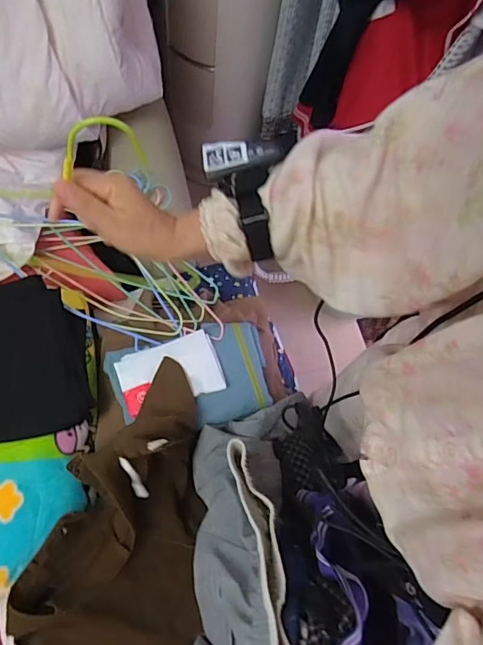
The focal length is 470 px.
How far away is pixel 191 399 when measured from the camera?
2.694ft

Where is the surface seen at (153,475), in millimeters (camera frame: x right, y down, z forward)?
(-145, 252, 741)

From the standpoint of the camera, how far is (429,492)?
1.335 feet

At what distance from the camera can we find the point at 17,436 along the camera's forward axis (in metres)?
0.78

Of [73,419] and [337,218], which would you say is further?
[73,419]

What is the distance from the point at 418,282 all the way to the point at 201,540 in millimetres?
558

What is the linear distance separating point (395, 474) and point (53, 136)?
801mm

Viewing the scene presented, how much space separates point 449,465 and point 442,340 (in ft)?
0.44

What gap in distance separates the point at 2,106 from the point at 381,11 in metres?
0.68

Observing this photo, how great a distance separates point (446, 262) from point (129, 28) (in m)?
0.79

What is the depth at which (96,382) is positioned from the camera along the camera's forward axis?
0.87 m

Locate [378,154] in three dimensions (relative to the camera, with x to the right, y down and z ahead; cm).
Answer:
(10.5, -13.0, 39.0)

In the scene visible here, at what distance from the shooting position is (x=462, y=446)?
1.195 feet

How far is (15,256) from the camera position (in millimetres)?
884

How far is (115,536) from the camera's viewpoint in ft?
2.48

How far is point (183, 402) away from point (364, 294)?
1.539 ft

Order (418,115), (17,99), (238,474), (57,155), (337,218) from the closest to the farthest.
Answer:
(418,115) → (337,218) → (238,474) → (17,99) → (57,155)

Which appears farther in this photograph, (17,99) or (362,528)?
(17,99)

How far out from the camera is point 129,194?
416mm

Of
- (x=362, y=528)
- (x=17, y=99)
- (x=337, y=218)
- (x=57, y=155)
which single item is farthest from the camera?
(x=57, y=155)

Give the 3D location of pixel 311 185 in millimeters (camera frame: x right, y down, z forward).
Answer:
(56, -111, 405)

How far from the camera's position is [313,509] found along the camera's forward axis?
0.75 metres

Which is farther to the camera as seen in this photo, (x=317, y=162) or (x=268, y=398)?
(x=268, y=398)
